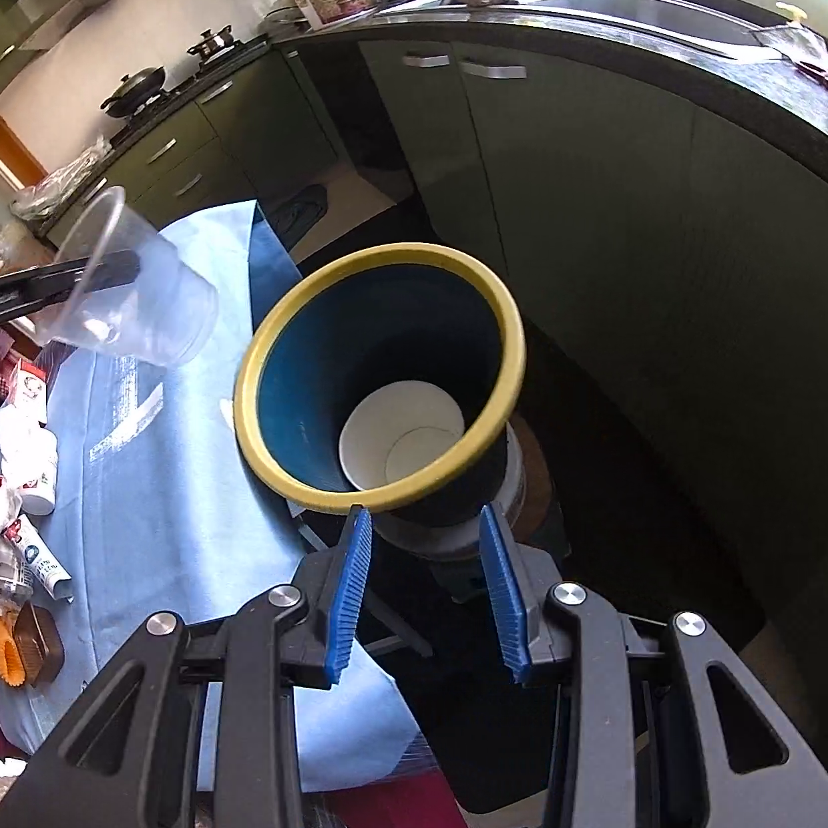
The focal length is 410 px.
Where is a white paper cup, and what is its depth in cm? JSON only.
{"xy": [400, 440], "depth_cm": 41.4}
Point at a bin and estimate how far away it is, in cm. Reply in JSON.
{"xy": [380, 372], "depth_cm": 43.8}
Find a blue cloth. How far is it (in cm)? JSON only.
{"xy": [170, 485], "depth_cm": 23.5}
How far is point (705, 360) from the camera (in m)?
0.425
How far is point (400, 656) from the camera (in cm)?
76.2
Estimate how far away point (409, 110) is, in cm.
69.8
